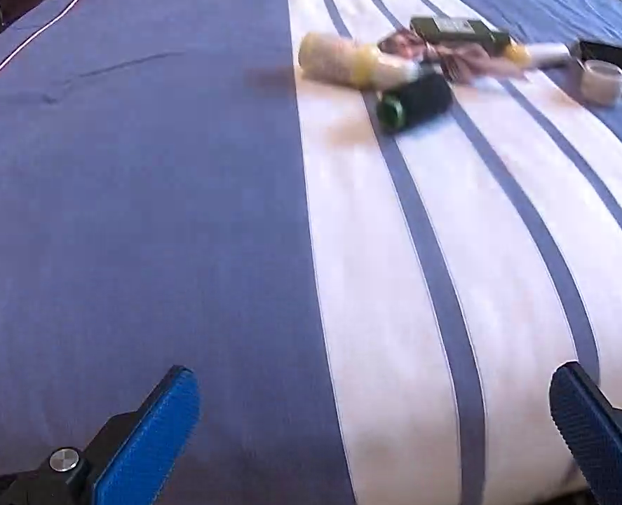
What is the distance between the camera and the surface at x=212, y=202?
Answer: About 20.8 centimeters from the camera.
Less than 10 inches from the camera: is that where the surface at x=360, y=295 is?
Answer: yep
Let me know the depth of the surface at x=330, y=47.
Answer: 26.5 centimeters, roughly.
